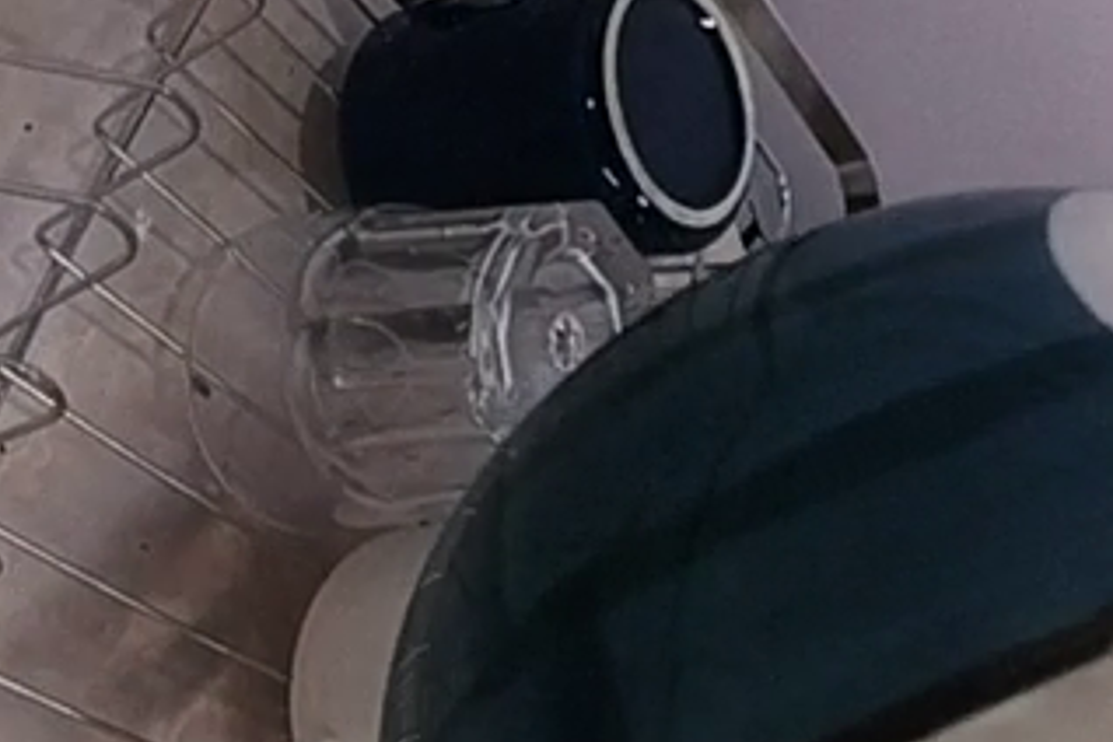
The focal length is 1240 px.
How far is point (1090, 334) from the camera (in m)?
0.08
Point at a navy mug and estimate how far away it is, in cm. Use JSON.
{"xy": [575, 78], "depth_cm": 28.7}
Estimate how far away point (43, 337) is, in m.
0.28
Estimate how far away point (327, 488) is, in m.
0.35
